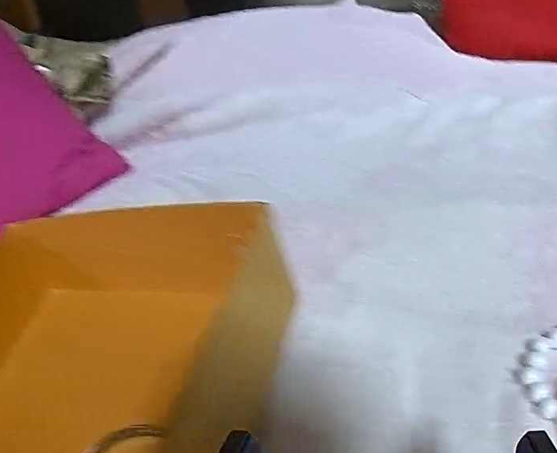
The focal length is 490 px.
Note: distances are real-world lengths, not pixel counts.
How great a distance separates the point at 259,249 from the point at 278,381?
6.7 cm

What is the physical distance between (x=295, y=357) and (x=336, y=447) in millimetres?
56

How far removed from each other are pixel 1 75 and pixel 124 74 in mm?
162

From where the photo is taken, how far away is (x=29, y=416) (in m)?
0.240

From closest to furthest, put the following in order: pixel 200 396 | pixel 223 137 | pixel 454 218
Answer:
pixel 200 396 → pixel 454 218 → pixel 223 137

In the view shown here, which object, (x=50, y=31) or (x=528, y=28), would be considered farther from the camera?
(x=50, y=31)

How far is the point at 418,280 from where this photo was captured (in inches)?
10.17

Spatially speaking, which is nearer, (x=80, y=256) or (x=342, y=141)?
(x=80, y=256)

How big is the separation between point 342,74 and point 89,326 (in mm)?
387

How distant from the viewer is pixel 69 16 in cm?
89.8

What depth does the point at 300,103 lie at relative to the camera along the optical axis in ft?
1.720

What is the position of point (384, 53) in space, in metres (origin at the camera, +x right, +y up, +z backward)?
(0.114, 0.204, -0.538)

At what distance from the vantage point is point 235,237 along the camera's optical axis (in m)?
0.240

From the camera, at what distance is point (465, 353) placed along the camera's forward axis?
0.212 metres

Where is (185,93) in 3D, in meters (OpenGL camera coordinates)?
(-0.117, 0.161, -0.572)

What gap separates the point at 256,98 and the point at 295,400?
399mm

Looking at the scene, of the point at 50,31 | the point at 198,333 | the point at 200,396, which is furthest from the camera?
the point at 50,31

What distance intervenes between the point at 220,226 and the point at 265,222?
0.032 meters

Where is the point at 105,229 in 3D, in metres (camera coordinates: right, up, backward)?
(-0.100, 0.001, -0.271)

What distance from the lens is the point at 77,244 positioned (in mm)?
288

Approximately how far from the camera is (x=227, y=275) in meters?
0.261

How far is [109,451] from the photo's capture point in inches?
8.14

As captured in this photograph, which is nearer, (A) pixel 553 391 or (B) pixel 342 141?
(A) pixel 553 391
